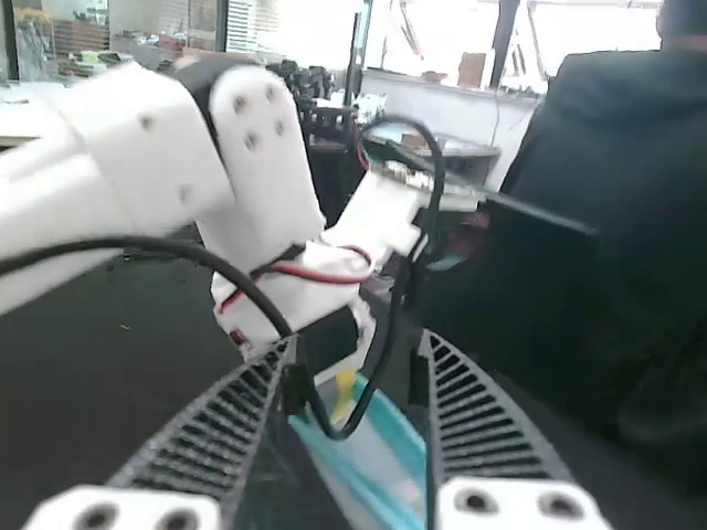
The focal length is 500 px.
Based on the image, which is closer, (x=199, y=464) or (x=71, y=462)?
(x=199, y=464)

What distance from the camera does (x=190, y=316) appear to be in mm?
570

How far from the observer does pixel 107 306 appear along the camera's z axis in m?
0.577

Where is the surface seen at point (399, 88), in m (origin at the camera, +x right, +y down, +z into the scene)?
(0.290, -0.945, 2.802)

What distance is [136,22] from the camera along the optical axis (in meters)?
2.893

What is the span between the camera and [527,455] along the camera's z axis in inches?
3.36

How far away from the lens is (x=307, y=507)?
35.7cm

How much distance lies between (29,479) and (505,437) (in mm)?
396

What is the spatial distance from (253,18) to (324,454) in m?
3.134

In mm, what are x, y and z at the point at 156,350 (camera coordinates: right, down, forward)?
(-193, 94, 508)

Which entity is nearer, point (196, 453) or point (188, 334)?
point (196, 453)

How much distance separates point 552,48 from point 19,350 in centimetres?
263.8

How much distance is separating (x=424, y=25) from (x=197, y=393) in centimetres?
285.7

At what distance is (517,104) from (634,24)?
58.2 cm

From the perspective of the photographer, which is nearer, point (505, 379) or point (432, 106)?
point (505, 379)

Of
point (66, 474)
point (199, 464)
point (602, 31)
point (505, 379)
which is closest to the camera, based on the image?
point (199, 464)

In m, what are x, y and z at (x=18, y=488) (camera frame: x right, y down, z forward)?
(-0.233, 0.163, 0.353)

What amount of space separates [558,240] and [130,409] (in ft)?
1.714

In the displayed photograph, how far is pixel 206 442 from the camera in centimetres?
8.9

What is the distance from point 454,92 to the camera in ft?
8.479

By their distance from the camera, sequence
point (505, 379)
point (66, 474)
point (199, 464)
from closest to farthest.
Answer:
1. point (199, 464)
2. point (66, 474)
3. point (505, 379)

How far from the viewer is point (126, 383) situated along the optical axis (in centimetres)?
46.2

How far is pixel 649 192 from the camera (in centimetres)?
58.3
